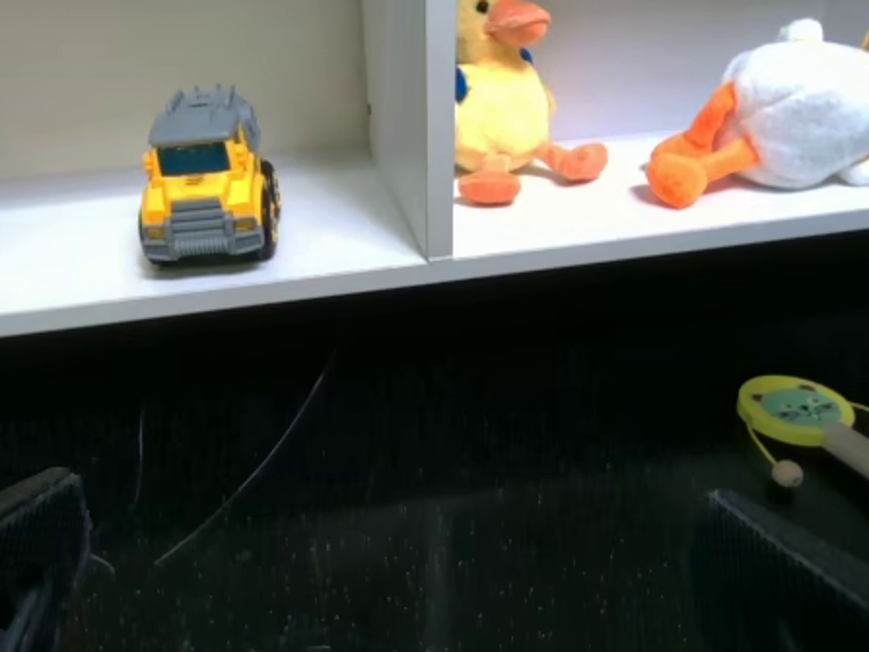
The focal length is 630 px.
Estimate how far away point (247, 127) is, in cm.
32.1
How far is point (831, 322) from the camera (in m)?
0.391
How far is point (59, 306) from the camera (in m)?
0.293
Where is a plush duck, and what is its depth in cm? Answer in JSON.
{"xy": [819, 102], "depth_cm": 31.0}
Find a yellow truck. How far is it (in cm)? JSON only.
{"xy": [208, 215], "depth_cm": 29.1}
